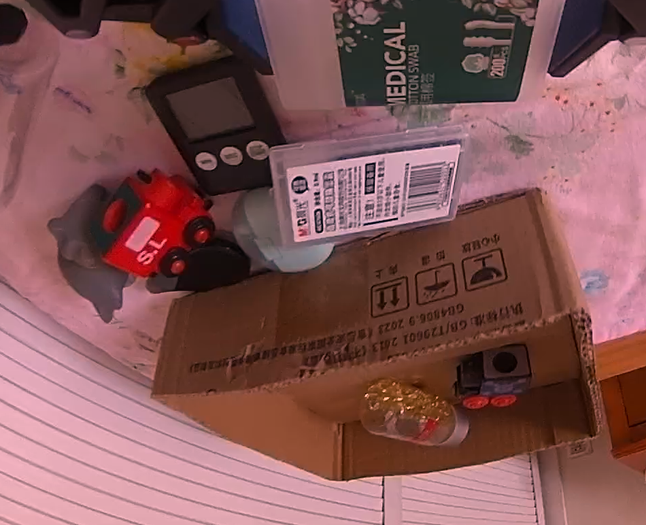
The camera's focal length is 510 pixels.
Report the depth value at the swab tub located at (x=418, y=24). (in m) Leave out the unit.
0.115
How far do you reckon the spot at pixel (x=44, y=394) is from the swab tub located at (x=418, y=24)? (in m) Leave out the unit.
0.548
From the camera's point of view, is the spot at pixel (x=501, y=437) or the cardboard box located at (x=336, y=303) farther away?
spot at pixel (x=501, y=437)
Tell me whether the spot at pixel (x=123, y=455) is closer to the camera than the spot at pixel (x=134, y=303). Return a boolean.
false
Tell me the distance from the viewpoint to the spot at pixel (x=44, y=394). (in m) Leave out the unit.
0.492
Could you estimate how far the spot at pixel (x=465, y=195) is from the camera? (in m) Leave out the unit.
0.245
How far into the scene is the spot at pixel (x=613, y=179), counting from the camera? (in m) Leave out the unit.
0.228
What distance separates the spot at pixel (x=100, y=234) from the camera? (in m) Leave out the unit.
0.230
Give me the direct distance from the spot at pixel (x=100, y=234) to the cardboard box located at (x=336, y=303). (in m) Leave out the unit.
0.123
